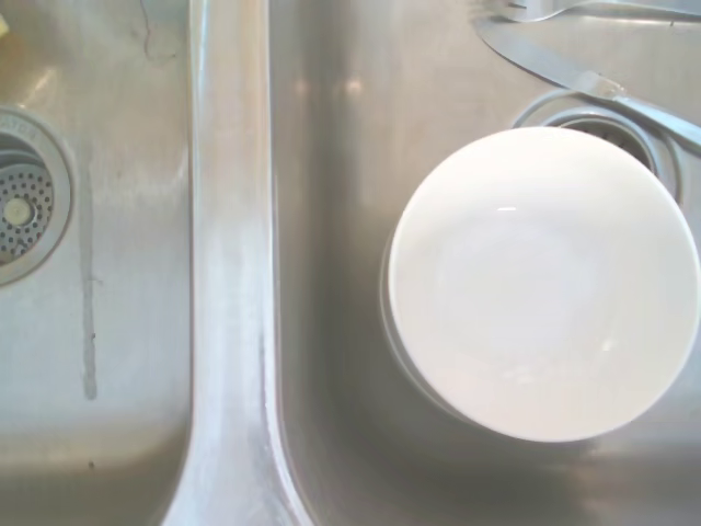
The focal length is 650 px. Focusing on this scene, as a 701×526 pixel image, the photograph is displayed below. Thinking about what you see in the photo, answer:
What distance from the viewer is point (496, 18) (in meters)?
0.427

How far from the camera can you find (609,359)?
1.078ft

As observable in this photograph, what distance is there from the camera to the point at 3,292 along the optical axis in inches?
16.26

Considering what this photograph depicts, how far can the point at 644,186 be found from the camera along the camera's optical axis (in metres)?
0.321

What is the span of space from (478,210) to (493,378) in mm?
84

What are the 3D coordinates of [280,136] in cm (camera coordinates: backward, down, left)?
(-23.0, -4.6, 2.8)

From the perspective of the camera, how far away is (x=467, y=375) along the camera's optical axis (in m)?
0.324

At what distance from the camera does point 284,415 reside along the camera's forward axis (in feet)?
0.728

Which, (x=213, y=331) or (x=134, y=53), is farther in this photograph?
(x=134, y=53)

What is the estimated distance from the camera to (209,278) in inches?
8.67

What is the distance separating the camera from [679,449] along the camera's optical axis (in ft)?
1.345

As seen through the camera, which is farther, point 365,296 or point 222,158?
point 365,296

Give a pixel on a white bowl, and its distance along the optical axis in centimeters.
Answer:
(542,285), 33.7 centimeters

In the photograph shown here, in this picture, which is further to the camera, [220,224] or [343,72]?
[343,72]

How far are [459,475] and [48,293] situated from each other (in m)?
0.279

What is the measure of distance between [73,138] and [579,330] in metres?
0.325

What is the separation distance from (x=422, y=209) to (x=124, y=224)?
20.3 cm

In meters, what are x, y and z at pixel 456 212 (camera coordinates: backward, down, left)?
(-0.325, -0.027, -0.048)
